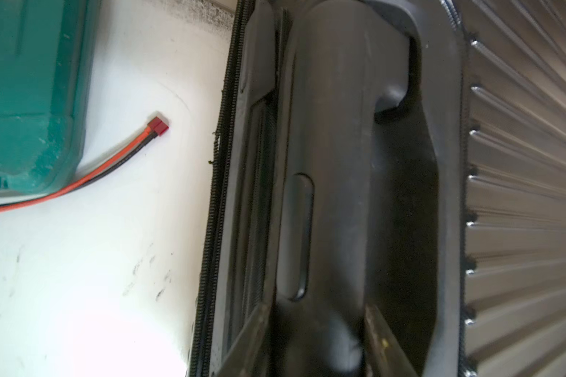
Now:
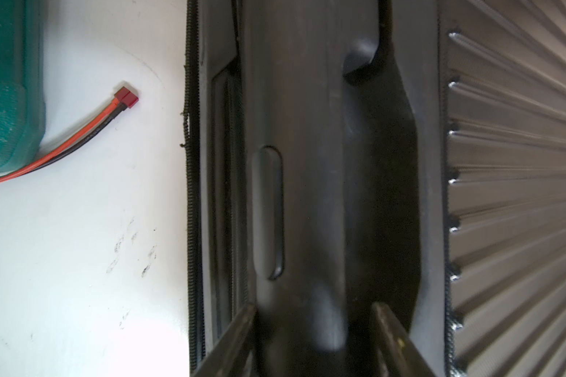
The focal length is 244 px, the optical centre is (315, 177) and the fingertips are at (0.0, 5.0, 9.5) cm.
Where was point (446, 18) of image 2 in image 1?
[468, 73]
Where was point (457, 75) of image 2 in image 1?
[477, 124]
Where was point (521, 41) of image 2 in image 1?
[537, 97]
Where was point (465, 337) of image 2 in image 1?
out of view
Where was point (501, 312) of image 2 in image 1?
[516, 365]
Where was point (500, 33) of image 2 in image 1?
[517, 89]
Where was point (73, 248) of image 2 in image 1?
[94, 269]
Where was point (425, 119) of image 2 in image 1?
[447, 162]
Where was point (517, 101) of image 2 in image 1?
[534, 154]
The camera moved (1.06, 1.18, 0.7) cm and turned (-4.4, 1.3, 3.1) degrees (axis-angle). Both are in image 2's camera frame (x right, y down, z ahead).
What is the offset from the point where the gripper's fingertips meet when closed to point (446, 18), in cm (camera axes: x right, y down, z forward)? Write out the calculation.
Same point in image 1: (468, 73)
Lens distortion: small, but non-square pixels can throw off triangulation
Estimated depth ≈ 11.5 cm
Right of the camera ≈ 6.2 cm
Down from the camera ≈ -7.0 cm
From the fingertips = (right, down, depth) - fingertips = (6.2, -7.0, 11.5) - (0.0, 5.0, 9.5) = (6.2, -12.0, 2.0) cm
Would closing now pinch that exact spot? no
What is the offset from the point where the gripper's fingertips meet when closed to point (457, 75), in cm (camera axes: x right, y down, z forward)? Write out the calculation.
Same point in image 1: (477, 124)
Lens distortion: small, but non-square pixels can throw off triangulation
Estimated depth ≈ 11.9 cm
Right of the camera ≈ 6.9 cm
Down from the camera ≈ -4.7 cm
From the fingertips = (right, down, depth) - fingertips = (6.9, -4.7, 11.9) - (0.0, 5.0, 9.5) = (6.9, -9.7, 2.4) cm
Would closing now pinch that exact spot? no
